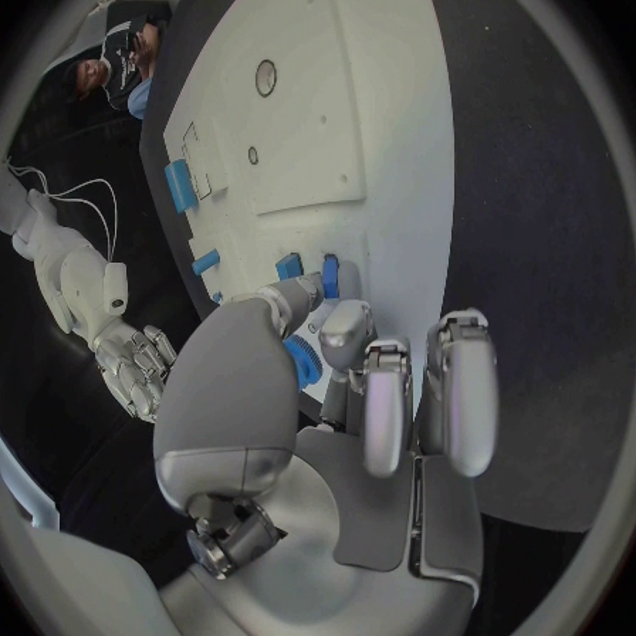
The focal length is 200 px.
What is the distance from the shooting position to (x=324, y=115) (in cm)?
9.5

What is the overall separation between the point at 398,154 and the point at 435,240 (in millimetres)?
47

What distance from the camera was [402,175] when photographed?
95 millimetres

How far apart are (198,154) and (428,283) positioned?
0.246m

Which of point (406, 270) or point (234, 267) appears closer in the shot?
point (406, 270)

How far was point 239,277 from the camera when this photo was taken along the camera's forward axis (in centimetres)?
25.5

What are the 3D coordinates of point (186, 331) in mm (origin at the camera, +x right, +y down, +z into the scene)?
(-677, 56, 864)

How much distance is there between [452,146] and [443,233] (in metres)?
0.041

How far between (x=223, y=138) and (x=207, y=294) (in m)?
0.328

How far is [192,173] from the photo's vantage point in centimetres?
19.7

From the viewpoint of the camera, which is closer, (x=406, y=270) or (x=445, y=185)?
(x=445, y=185)

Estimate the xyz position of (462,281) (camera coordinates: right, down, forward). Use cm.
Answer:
(9.3, -1.9, 10.4)

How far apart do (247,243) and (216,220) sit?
0.224 feet

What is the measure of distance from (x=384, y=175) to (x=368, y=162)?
11 millimetres

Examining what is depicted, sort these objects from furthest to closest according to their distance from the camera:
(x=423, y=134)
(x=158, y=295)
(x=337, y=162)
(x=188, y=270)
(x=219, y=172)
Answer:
(x=158, y=295), (x=188, y=270), (x=219, y=172), (x=337, y=162), (x=423, y=134)

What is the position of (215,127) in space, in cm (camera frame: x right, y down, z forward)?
(-10.6, -15.9, 14.6)

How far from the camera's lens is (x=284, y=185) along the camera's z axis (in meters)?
0.136

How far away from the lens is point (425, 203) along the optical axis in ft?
0.314

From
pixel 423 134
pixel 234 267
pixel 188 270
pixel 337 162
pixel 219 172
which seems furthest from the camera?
pixel 188 270

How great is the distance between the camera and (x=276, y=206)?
0.151m

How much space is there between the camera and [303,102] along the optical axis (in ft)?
0.316

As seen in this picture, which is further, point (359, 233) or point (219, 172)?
point (219, 172)

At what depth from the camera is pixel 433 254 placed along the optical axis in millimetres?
107
